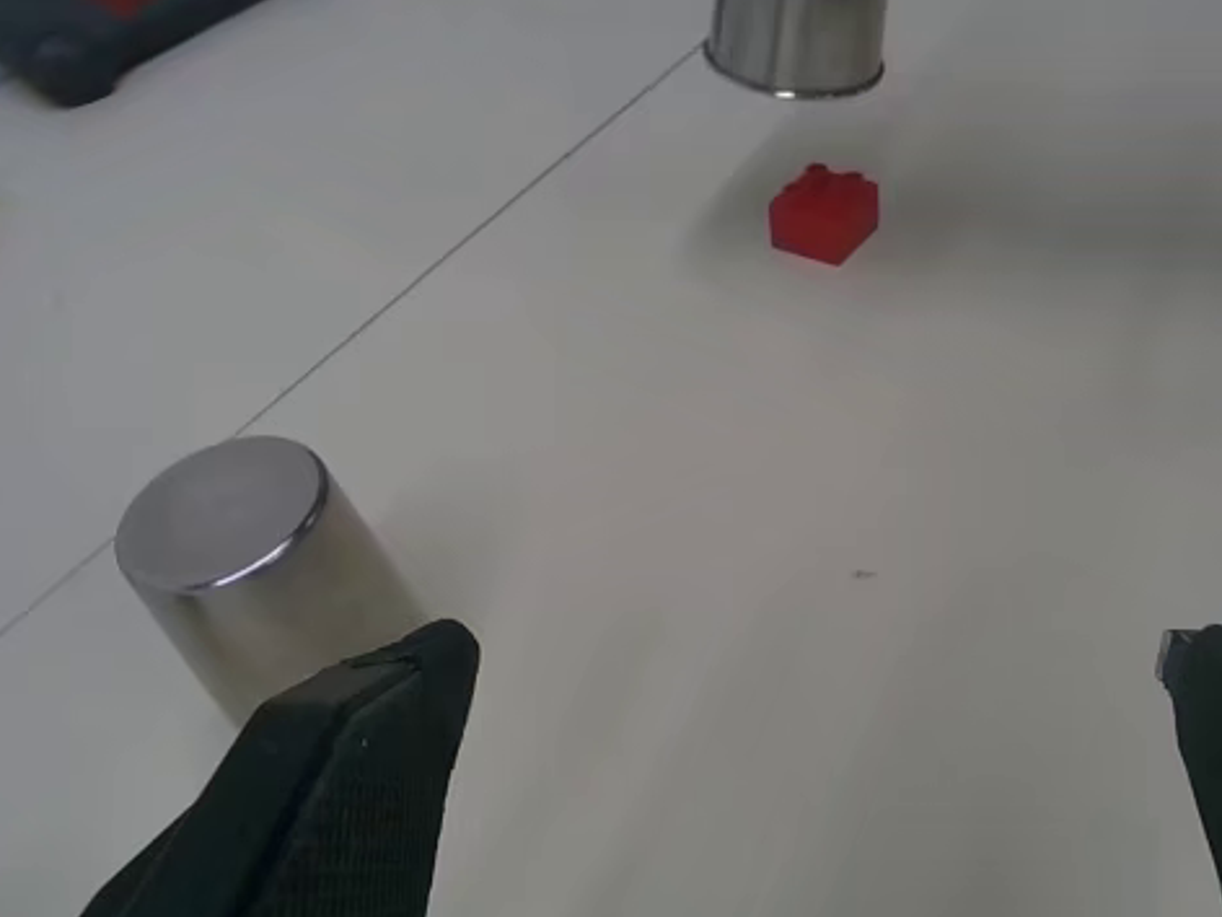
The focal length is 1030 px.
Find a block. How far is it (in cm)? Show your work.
Pixel: (827, 216)
Edges: (773, 198), (875, 228)
Size in pixels = √((875 − 773)² + (228 − 198)²) = 106 px
Actual size ≈ 3.8 cm
Depth = focal length × actual size / size in pixels = 1030 × 3.8 / 106 = 36.9 cm
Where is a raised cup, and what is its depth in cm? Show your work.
Pixel: (801, 24)
Edges: (713, 23), (884, 23)
Size in pixels = 884 − 713 = 171 px
Actual size ≈ 5.2 cm
Depth = focal length × actual size / size in pixels = 1030 × 5.2 / 171 = 31.3 cm
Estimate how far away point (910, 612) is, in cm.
26.2
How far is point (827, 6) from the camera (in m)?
0.30
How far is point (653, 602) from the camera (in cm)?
27.3
